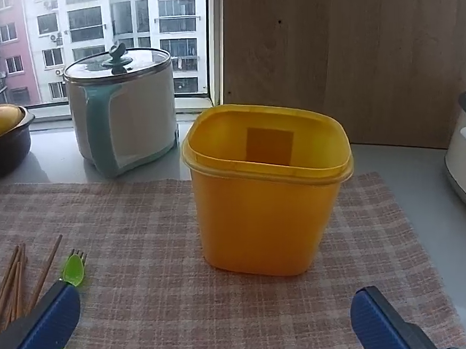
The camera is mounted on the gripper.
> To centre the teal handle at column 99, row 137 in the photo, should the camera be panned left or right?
left
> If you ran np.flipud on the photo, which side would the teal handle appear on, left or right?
left
